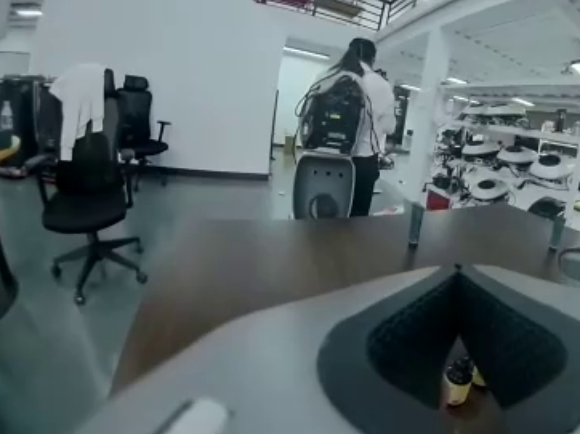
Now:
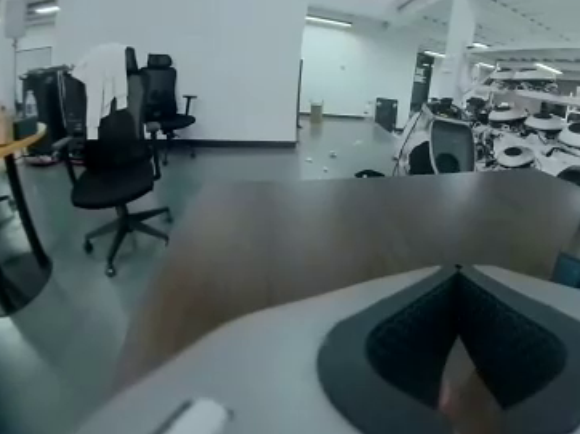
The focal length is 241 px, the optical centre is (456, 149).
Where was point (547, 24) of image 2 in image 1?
[518, 60]
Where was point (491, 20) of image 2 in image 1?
[465, 56]
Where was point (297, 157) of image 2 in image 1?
[269, 190]
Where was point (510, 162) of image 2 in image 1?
[484, 195]
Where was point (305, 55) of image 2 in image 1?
[281, 85]
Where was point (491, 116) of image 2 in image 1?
[464, 150]
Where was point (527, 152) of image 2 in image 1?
[501, 185]
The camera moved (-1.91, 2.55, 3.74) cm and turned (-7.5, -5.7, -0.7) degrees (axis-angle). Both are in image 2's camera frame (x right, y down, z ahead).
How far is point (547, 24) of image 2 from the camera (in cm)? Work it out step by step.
Same point in image 1: (518, 60)
Lens distortion: too large to triangulate
Depth by eye ≈ 395.4 cm
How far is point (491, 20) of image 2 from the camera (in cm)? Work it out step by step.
Same point in image 1: (465, 56)
Lens distortion: too large to triangulate
Depth by eye ≈ 430.9 cm
